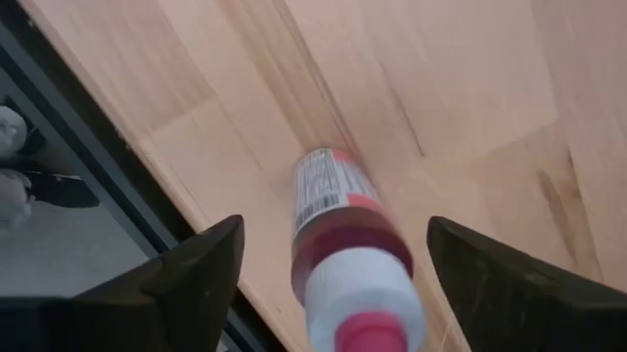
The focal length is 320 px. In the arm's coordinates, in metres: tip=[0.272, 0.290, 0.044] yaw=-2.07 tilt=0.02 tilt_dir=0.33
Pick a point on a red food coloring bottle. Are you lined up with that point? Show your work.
Red food coloring bottle: at (345, 240)
Going straight down, the gripper lands at: (344, 230)
Offset right in the image ≈ -0.001 m
Offset up in the image ≈ 0.006 m, ignoring height (the point only appears below the landing spot because of the viewpoint)
Image right, in the arm's axes = (cos(yaw), sin(yaw)) = (cos(-2.07), sin(-2.07)) = (-0.479, -0.878)
Image up, in the arm's axes = (-sin(yaw), cos(yaw)) = (0.878, -0.479)
Move = offset right × image right + offset up × image up = -0.001 × (-0.479, -0.878) + 0.006 × (0.878, -0.479) = (0.006, -0.002) m
New position = tip + move = (0.272, 0.290) + (0.006, -0.002) = (0.278, 0.288) m
Length of the move = √(0.006² + (-0.002)²) = 0.006 m
Lined up (within 0.02 m)? 0.006 < 0.02, so yes
